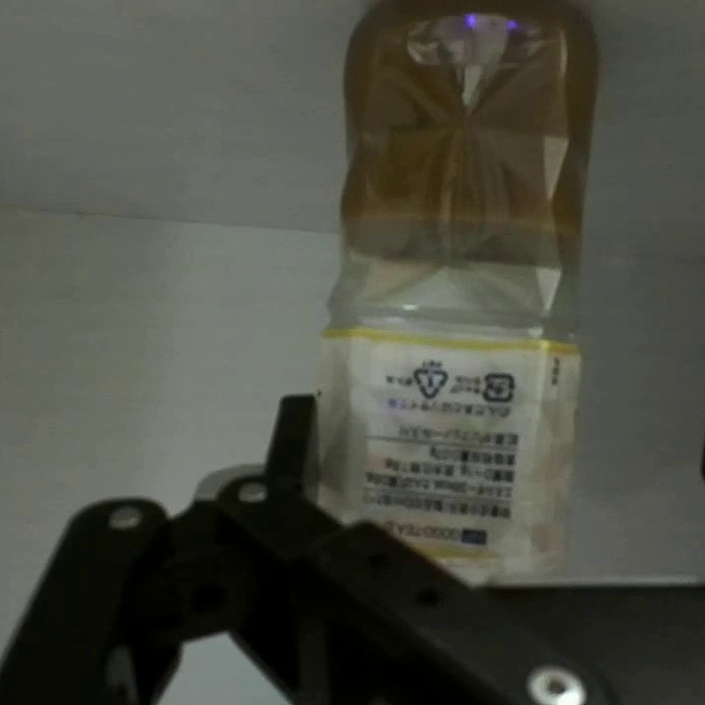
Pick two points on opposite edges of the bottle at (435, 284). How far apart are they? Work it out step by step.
True span ~ 5.1 cm
Opposite edges: (339, 275), (572, 297)
Span in pixels = sqrt((572 - 339)**2 + (297 - 275)**2) = 234 px
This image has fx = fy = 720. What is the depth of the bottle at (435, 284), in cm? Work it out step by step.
Distance from the camera = focal length * true span / span in pixels = 720 * 5.1 / 234 = 15.7 cm
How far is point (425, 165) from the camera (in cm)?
15.7
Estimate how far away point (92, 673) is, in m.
0.08
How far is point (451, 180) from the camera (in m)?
0.15
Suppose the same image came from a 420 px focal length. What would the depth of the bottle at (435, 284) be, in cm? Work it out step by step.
Distance from the camera = focal length * true span / span in pixels = 420 * 5.1 / 234 = 9.2 cm
